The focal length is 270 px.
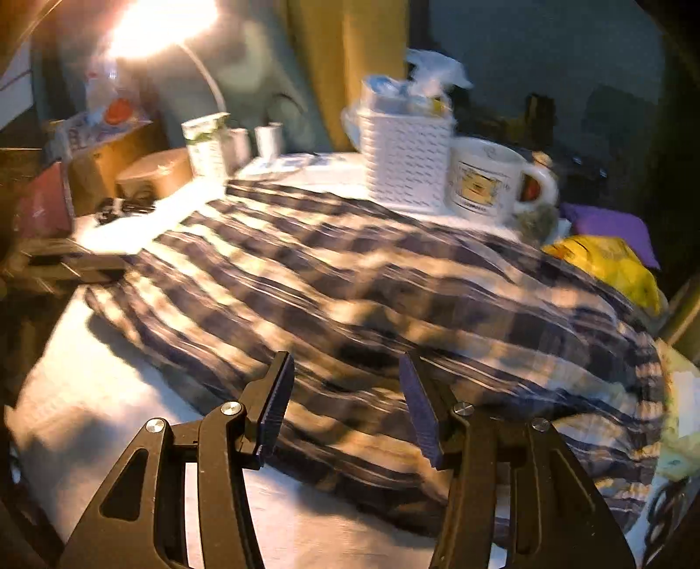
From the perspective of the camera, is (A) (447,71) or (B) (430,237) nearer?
(B) (430,237)

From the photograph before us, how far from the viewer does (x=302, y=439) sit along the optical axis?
0.123 meters

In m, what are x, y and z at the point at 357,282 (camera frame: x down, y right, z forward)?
(-0.003, 0.007, 0.197)

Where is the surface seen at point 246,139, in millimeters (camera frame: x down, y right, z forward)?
(-251, -174, 392)

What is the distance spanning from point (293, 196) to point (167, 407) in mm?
244

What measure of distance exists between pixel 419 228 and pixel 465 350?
0.120 m

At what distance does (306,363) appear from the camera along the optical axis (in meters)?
0.154

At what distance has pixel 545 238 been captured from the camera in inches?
9.42

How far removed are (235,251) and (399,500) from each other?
0.232 meters

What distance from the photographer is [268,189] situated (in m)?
0.306

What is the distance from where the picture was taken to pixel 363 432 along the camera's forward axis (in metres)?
0.124

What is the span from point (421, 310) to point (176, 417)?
185 mm

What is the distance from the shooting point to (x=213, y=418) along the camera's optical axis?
68 mm

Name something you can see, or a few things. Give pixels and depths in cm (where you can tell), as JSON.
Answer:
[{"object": "mug", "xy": [490, 180], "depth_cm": 24.9}, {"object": "pants", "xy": [372, 298], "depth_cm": 18.3}, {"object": "yellow bag", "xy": [608, 267]}, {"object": "white slotted basket", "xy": [405, 162], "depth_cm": 26.8}]

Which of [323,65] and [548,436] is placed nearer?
[548,436]

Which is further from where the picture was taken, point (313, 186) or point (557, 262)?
point (313, 186)

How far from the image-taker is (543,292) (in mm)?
146

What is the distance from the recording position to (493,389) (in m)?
0.119
